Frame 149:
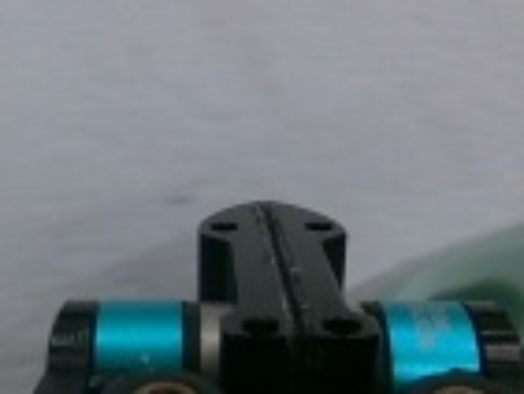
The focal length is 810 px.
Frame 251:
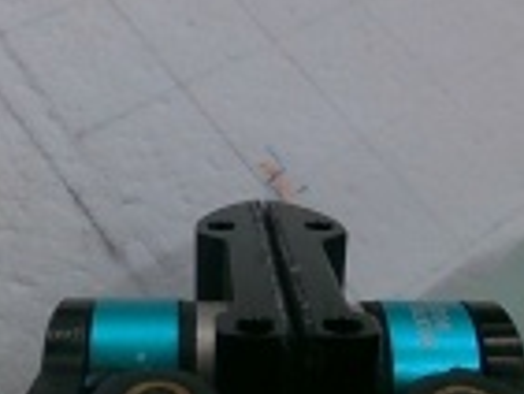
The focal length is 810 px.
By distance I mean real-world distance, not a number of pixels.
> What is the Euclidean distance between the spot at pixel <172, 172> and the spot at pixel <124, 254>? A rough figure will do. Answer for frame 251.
16mm
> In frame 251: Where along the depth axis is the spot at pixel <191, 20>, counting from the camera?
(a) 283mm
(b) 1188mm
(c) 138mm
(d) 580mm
c
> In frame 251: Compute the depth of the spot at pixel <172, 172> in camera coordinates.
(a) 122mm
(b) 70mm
a
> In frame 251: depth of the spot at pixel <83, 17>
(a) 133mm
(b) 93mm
a
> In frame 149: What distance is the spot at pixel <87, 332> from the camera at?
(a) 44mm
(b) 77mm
b
